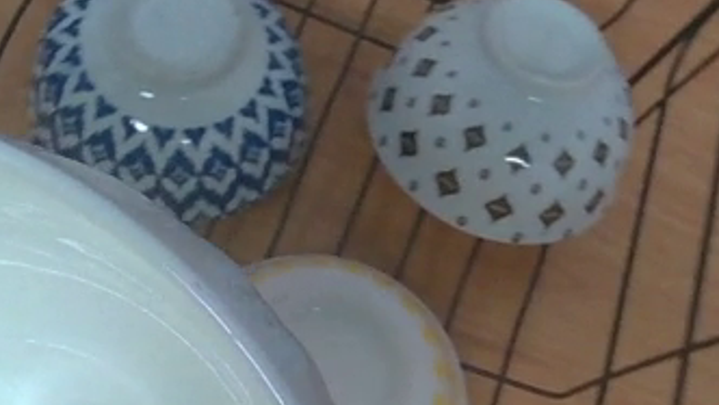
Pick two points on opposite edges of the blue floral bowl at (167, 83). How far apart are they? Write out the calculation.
Real span ≈ 10.7 cm
Edges: (52, 14), (302, 144)
Apparent span = √((302 - 52)² + (144 - 14)²) = 282 px
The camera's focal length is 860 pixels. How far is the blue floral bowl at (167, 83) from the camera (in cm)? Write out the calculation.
Distance from the camera = focal length · real span / apparent span = 860 · 10.7 / 282 = 32.6 cm
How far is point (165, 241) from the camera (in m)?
0.086
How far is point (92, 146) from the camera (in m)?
0.314
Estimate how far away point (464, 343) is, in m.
0.369
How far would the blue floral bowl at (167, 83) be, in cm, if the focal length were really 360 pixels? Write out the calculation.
Distance from the camera = focal length · real span / apparent span = 360 · 10.7 / 282 = 13.7 cm
